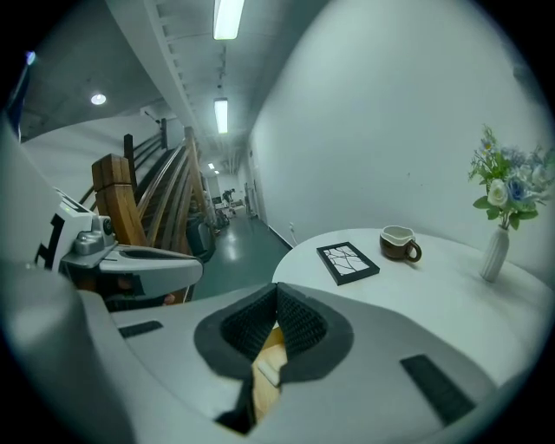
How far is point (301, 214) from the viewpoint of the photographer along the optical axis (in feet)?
4.313

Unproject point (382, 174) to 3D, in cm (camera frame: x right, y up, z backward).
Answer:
(46.8, 20.7, -47.7)

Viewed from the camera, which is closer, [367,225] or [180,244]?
[367,225]

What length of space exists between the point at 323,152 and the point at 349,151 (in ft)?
0.763

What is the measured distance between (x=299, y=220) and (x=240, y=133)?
2740mm

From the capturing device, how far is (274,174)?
1.793 metres

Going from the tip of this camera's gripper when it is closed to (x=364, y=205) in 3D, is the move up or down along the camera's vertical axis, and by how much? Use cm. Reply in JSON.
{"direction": "up", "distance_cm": 13.1}

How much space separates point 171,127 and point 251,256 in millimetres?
4571

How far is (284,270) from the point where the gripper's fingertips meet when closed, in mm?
247

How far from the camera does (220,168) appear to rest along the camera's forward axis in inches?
144.91

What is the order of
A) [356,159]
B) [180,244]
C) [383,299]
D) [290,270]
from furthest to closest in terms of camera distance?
1. [180,244]
2. [356,159]
3. [290,270]
4. [383,299]

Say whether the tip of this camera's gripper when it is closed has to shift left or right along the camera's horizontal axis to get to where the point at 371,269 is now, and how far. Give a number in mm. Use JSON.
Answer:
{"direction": "right", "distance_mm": 227}

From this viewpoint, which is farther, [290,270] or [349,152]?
[349,152]

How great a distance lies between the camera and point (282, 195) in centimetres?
167.7

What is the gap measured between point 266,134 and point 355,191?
5.386 feet

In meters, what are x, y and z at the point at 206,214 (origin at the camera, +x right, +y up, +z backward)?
(-1.353, 0.117, -2.299)

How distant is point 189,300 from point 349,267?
1469 mm

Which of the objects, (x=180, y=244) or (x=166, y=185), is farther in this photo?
(x=180, y=244)

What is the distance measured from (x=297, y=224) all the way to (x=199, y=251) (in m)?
1.455

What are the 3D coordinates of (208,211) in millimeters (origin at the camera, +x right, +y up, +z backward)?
(-1420, 197, -2480)

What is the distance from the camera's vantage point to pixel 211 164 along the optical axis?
3507mm

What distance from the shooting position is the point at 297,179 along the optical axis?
4.036 feet

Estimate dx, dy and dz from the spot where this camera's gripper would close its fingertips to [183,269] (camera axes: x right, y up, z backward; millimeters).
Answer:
(-86, 6, -1)

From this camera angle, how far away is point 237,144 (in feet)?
10.769

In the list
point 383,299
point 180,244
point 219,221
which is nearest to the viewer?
point 383,299

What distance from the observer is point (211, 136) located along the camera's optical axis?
8.433 ft

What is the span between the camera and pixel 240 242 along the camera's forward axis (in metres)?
2.361
